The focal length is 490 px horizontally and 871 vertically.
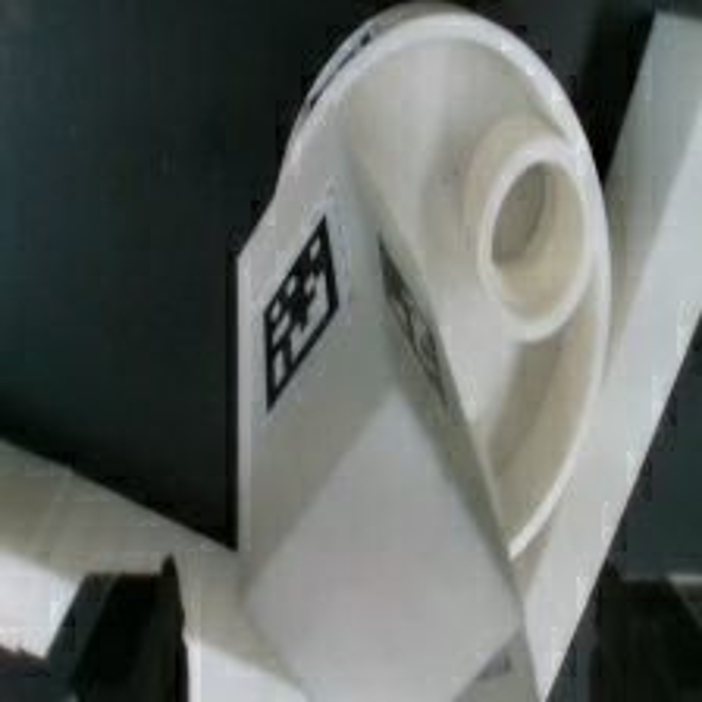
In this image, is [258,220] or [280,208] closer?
[280,208]

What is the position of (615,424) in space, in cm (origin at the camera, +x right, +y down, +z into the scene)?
(7.9, 1.4, 15.1)

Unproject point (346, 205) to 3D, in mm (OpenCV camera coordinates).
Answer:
(-2, -16, 102)

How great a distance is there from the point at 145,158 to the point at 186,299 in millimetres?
28

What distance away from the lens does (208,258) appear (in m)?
0.162

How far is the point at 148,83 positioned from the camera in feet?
0.489

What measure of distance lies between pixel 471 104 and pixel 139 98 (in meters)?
0.099

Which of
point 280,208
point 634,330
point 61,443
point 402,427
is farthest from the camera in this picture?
point 61,443

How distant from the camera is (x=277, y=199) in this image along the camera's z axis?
127 millimetres

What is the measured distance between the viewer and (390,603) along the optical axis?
82 millimetres

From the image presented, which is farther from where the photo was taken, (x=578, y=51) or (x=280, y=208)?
(x=578, y=51)

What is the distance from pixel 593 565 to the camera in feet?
0.534

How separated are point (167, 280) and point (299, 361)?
0.284ft

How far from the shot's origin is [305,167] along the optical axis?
0.120m

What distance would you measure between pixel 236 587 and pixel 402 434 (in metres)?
0.123

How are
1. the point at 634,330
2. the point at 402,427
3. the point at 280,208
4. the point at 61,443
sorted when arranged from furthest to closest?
the point at 61,443, the point at 634,330, the point at 280,208, the point at 402,427

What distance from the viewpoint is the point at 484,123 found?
0.480 ft

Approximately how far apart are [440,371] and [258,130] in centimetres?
8.0

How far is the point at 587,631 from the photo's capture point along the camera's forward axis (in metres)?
0.206

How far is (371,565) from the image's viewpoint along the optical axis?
0.080 meters

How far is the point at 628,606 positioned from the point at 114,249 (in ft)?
0.497

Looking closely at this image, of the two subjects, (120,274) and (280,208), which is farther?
(120,274)

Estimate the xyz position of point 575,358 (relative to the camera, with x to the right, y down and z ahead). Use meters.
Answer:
(0.068, 0.002, 0.154)
